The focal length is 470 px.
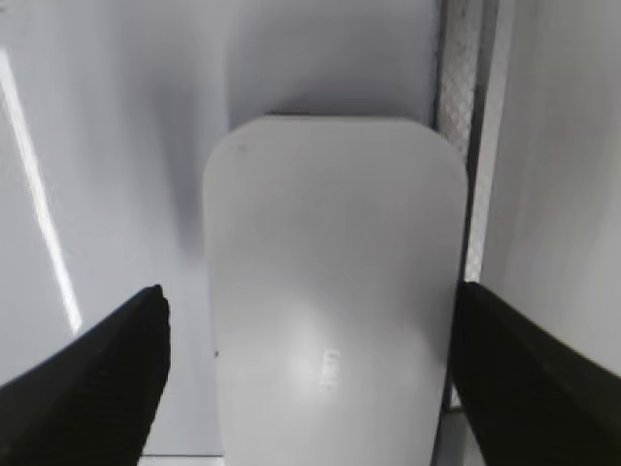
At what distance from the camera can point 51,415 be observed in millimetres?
69

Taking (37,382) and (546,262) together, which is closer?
(37,382)

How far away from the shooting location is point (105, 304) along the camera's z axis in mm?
169

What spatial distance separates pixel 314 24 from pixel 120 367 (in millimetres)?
93

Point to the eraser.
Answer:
(335, 290)

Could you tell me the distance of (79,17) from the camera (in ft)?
0.434

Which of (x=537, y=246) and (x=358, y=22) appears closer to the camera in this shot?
(x=358, y=22)

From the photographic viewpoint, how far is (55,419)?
0.229 ft

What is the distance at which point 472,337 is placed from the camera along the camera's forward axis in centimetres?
10.5

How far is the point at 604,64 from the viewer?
0.457ft

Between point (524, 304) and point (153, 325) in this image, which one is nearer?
point (153, 325)

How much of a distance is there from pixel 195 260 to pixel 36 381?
0.270ft

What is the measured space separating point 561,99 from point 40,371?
148 mm

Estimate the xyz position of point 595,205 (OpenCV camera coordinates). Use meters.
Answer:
(0.092, -0.003, 0.156)

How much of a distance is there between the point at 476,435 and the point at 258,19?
0.113m

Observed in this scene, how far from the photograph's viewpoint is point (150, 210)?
153 millimetres

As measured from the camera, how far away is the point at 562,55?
0.453ft

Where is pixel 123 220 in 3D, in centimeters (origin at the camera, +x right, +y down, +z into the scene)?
(-6.1, 0.2, 15.5)
